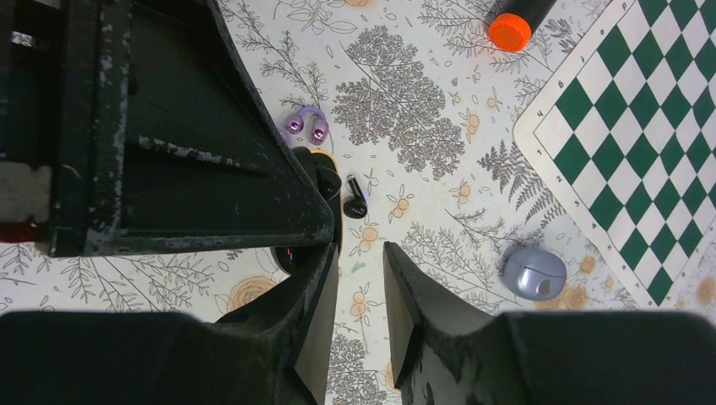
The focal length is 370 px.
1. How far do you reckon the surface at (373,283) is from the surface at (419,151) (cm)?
11.3 cm
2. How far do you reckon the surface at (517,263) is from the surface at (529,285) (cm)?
2.2 cm
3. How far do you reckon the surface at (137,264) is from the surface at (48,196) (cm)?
19.4 cm
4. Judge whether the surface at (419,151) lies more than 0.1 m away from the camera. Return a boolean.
True
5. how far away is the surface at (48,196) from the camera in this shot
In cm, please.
6.4 cm
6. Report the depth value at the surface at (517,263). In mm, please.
329 mm
